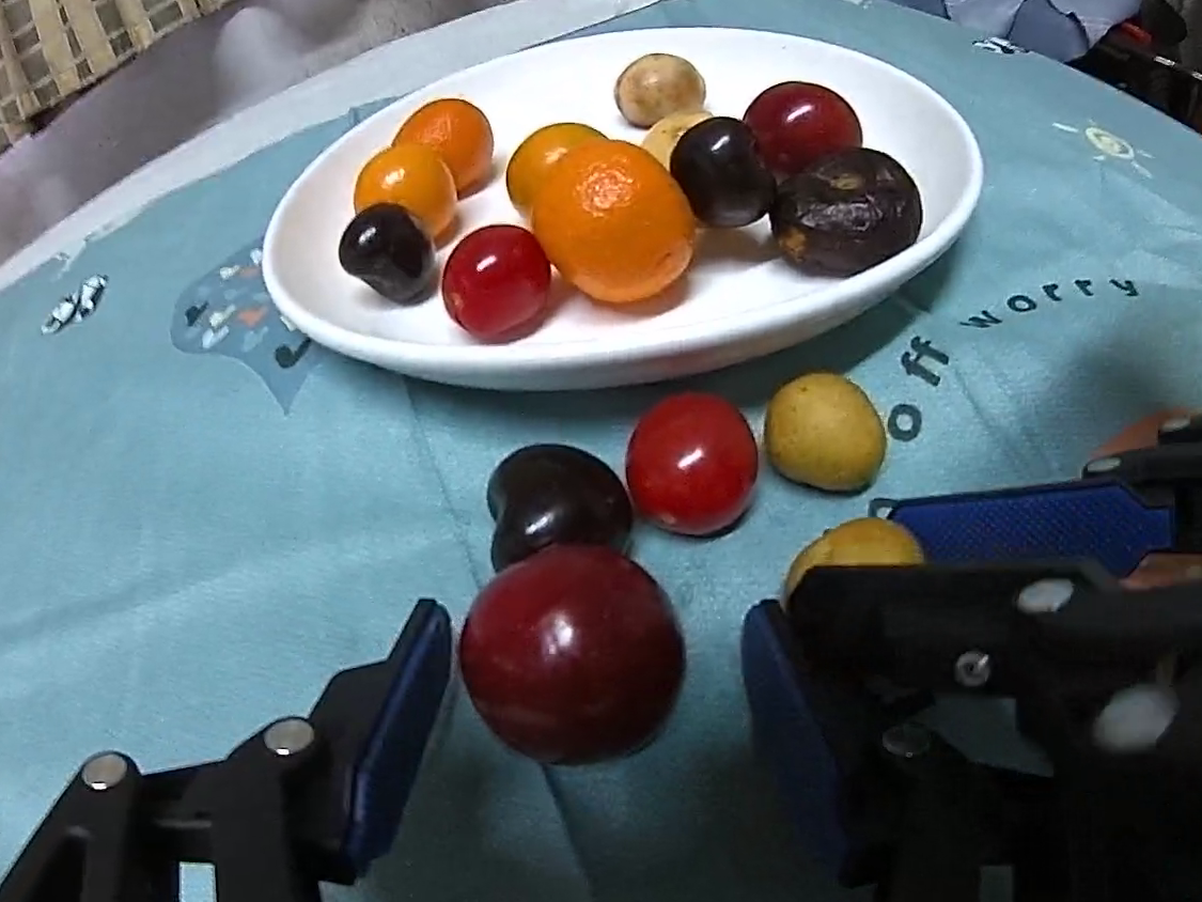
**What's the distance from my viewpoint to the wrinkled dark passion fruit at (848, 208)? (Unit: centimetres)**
16.0 cm or so.

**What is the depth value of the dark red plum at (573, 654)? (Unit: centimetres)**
It's roughly 9.4 cm from the lens.

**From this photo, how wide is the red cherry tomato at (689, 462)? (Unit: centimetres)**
It measures about 2.8 cm.

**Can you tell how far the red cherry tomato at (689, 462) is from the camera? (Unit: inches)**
Looks like 5.1 in.

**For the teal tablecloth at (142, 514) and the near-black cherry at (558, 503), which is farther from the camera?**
The teal tablecloth, it's more distant.

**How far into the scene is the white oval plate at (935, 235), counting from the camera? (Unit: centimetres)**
That's 13.9 cm.

